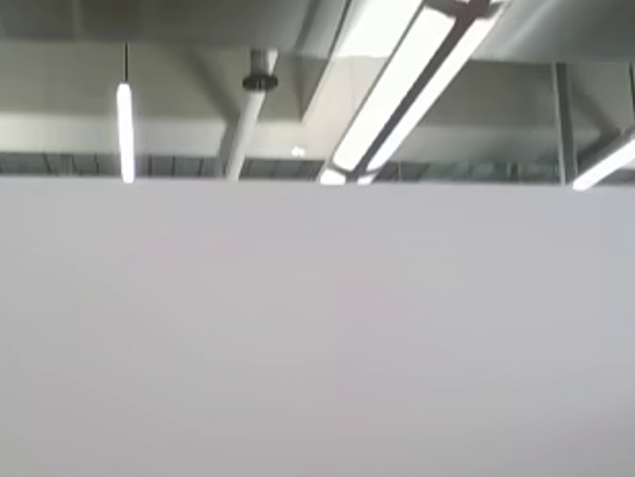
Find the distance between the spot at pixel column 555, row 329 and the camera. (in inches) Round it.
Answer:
Approximately 25 inches
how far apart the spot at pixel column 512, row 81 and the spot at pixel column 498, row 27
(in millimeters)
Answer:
Approximately 333 millimeters
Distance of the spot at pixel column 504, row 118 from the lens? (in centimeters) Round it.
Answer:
Approximately 263 centimeters
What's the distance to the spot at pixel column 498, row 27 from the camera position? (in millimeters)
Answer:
Approximately 2250 millimeters
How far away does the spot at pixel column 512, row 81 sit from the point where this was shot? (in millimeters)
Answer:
Approximately 2553 millimeters
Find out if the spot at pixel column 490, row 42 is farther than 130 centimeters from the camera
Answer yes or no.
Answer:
Yes
